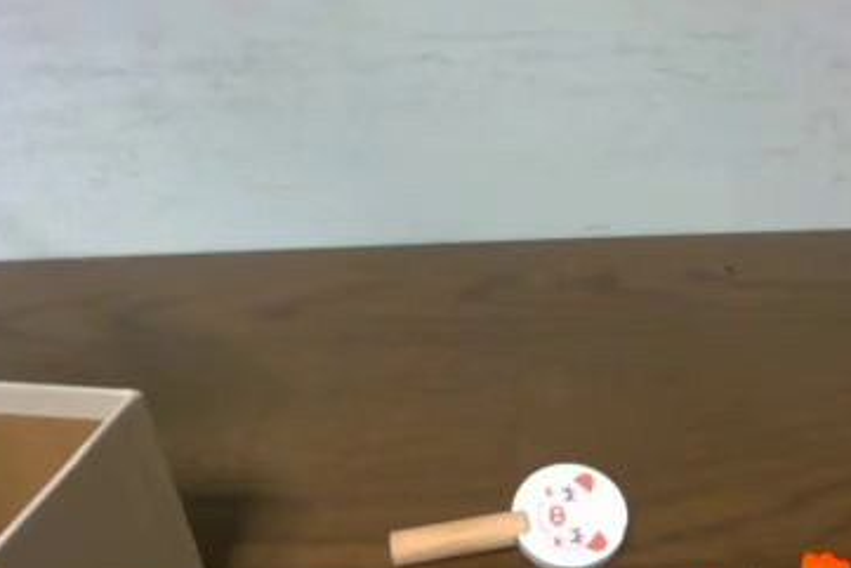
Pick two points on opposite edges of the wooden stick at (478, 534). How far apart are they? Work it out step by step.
Actual size ≈ 5.8 cm
Endpoints: (390, 549), (527, 526)
Apparent size = √((527 - 390)² + (549 - 526)²) = 139 px
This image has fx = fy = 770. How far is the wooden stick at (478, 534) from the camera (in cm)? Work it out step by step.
Depth = focal length · actual size / apparent size = 770 · 5.8 / 139 = 32.1 cm
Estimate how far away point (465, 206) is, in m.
0.600
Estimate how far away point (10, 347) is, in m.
0.488
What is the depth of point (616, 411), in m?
0.421
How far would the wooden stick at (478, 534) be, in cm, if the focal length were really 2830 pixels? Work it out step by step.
Depth = focal length · actual size / apparent size = 2830 · 5.8 / 139 = 118.1 cm
